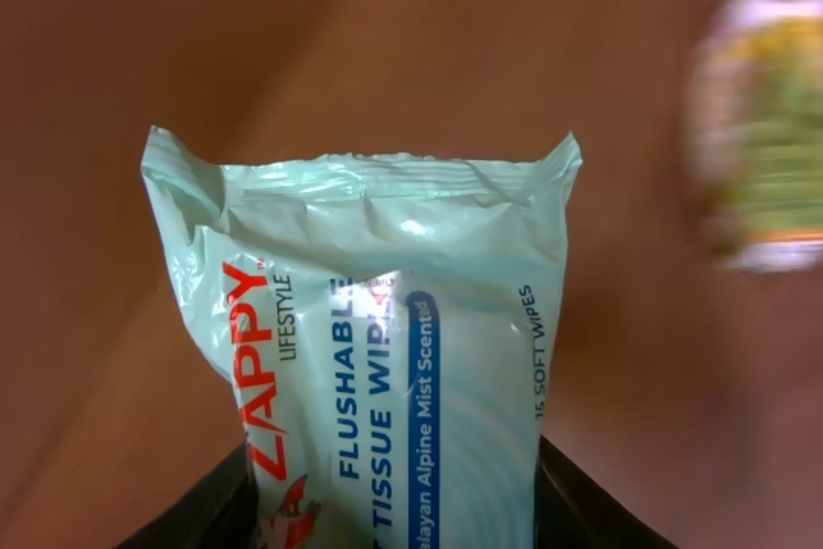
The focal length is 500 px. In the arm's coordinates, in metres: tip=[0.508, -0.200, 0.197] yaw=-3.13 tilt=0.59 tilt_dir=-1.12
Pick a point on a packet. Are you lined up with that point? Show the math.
Packet: at (778, 81)
Where the gripper would land: (395, 454)
Error right in the picture ≈ 0.131 m
Error up in the picture ≈ 0.131 m
Picture right, in the arm's axes = (cos(yaw), sin(yaw)) = (cos(-3.13), sin(-3.13)) = (-1.000, -0.012)
Picture up, in the arm's axes = (-sin(yaw), cos(yaw)) = (0.012, -1.000)
Move = error right × picture right + error up × picture up = 0.131 × (-1.000, -0.012) + 0.131 × (0.012, -1.000) = (-0.129, -0.133) m
Target = tip + move = (0.508, -0.200) + (-0.129, -0.133) = (0.379, -0.333) m
Distance to move = √((-0.129)² + (-0.133)²) = 0.185 m
Lined up (within 0.02 m)? 0.185 ≥ 0.02, so no
